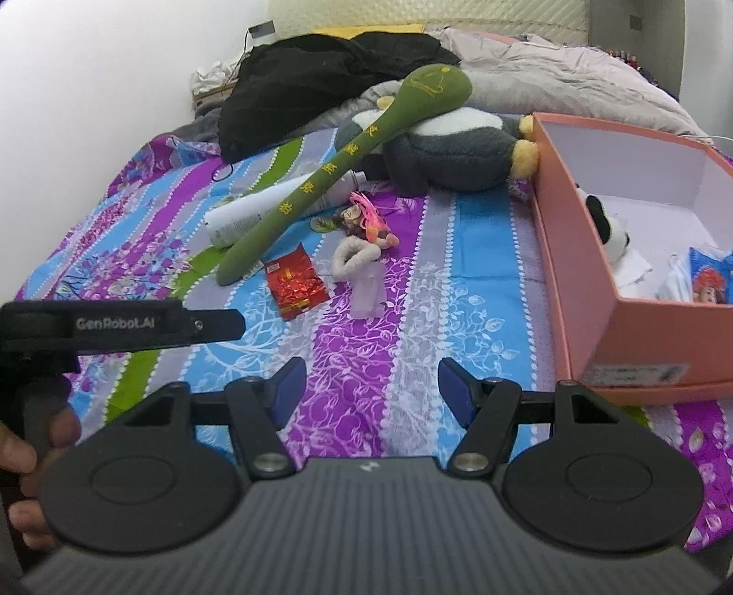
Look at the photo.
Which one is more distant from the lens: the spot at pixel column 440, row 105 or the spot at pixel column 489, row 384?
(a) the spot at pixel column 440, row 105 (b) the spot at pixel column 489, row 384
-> (a) the spot at pixel column 440, row 105
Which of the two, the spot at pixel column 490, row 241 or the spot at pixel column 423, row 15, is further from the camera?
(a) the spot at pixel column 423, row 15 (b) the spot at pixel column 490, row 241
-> (a) the spot at pixel column 423, row 15
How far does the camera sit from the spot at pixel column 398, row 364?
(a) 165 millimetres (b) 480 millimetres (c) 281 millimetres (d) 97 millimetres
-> (c) 281 millimetres
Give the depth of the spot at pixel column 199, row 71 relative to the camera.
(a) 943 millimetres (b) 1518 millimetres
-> (b) 1518 millimetres
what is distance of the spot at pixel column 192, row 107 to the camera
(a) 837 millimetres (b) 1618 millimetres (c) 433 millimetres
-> (b) 1618 millimetres
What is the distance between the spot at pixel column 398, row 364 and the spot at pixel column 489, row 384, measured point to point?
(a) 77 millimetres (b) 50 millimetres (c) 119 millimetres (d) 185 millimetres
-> (d) 185 millimetres
